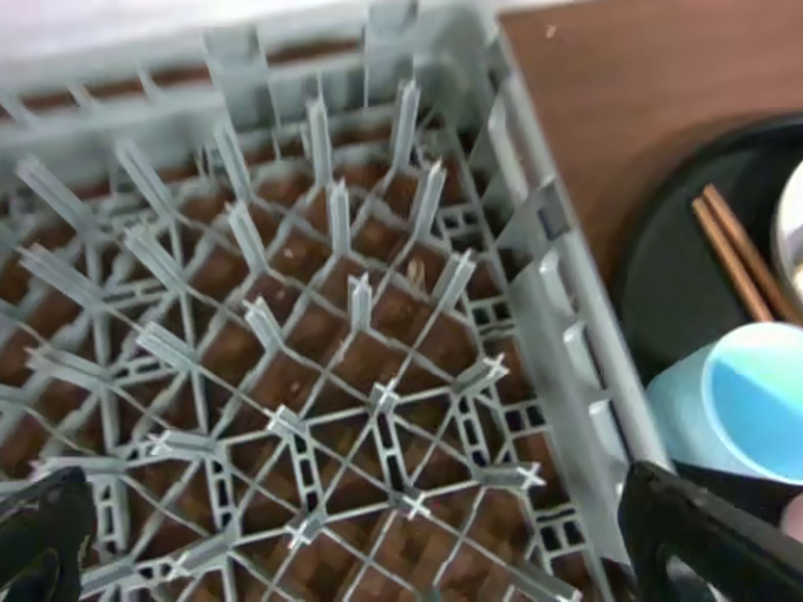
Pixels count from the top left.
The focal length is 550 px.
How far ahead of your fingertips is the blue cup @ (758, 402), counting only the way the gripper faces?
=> Roughly 0.172m ahead of the tips.
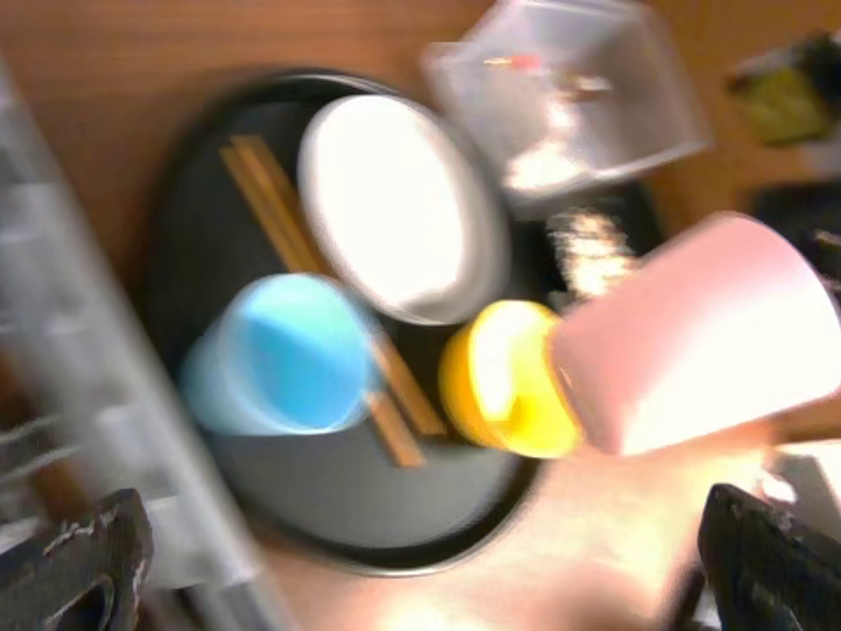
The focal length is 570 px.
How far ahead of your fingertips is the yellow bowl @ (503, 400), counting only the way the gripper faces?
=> Roughly 0.295m ahead of the tips.
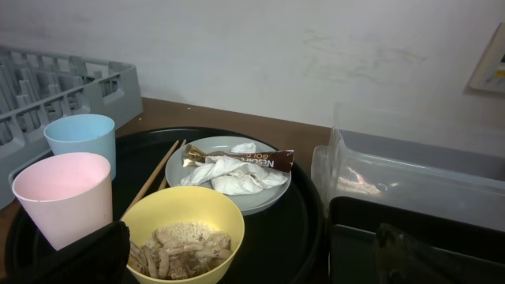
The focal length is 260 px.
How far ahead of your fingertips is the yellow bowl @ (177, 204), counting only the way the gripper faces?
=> Roughly 0.156m ahead of the tips.
